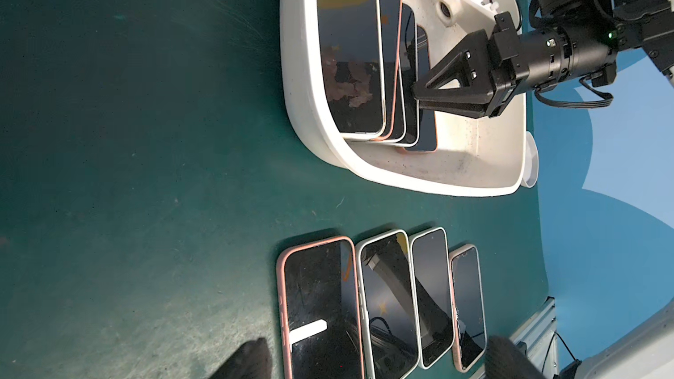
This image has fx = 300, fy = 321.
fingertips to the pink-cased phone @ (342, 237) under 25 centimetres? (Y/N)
Y
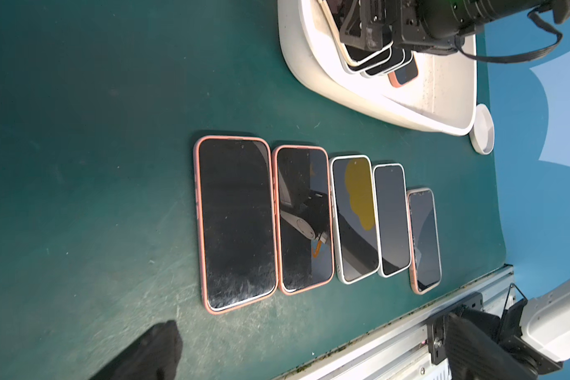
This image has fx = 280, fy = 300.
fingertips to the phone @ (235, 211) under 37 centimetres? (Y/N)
Y
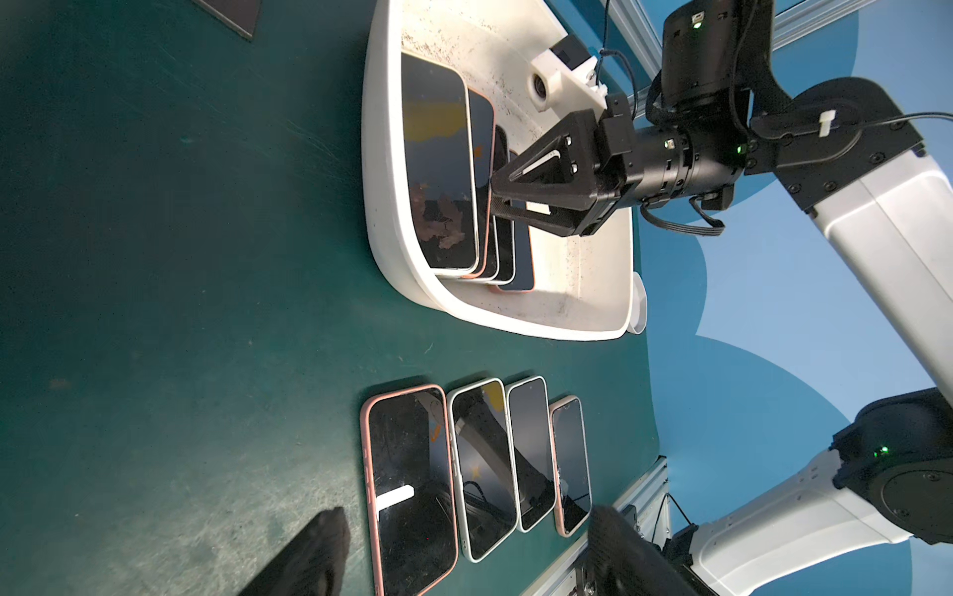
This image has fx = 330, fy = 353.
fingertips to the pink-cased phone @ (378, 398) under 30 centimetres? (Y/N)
Y
